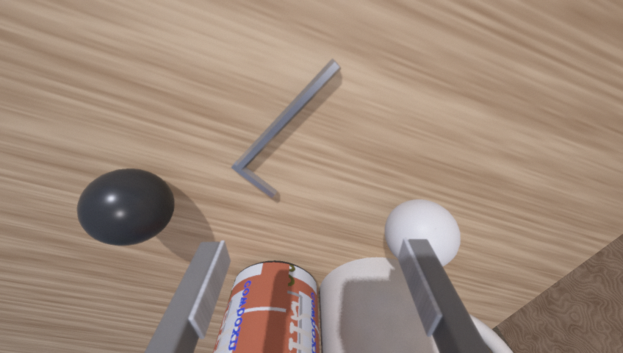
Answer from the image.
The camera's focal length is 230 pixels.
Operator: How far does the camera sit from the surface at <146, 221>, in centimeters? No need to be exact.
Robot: It's roughly 11 centimeters from the lens.
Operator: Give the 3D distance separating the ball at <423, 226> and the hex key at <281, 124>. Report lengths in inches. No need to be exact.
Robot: Roughly 3 inches.
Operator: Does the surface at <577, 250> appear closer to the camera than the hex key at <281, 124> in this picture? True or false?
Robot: False.
